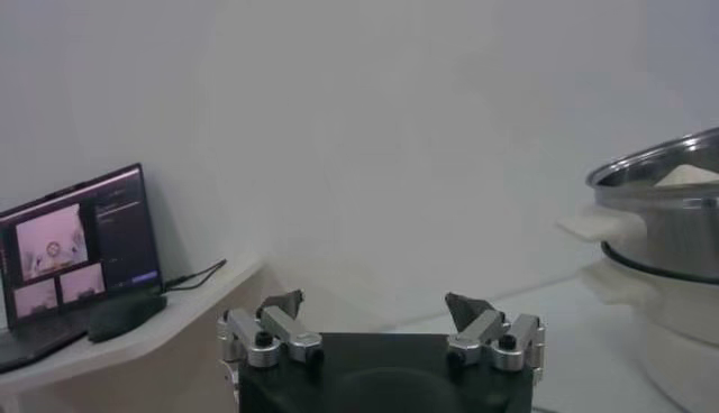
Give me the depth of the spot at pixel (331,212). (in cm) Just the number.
71.3
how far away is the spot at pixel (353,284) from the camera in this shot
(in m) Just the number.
0.723
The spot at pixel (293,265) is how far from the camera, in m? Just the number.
0.737
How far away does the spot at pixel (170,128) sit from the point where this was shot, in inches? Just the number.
29.2
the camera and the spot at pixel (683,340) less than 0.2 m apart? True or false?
False
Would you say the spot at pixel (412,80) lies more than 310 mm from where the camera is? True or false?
True
